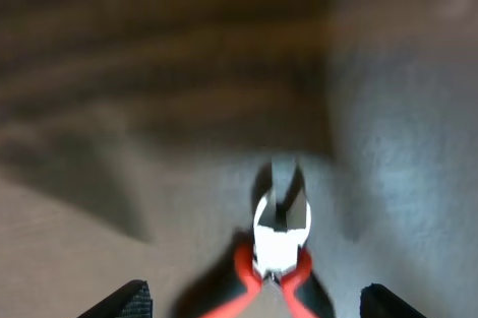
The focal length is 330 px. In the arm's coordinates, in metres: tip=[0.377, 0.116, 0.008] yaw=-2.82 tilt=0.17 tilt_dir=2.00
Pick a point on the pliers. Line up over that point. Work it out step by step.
Pliers: at (272, 260)
Spot straight below the gripper: (254, 271)
Error right in the image ≈ 0.006 m
Error up in the image ≈ 0.004 m
Image right, in the arm's axes = (cos(yaw), sin(yaw)) = (cos(-2.82), sin(-2.82)) = (-0.949, -0.316)
Image up, in the arm's axes = (-sin(yaw), cos(yaw)) = (0.316, -0.949)
Move = error right × image right + error up × image up = 0.006 × (-0.949, -0.316) + 0.004 × (0.316, -0.949) = (-0.004, -0.006) m
Goal = tip + move = (0.377, 0.116) + (-0.004, -0.006) = (0.373, 0.110) m
Distance to move = √((-0.004)² + (-0.006)²) = 0.007 m
Lined up to begin with (within 0.02 m)? 0.007 < 0.02, so yes
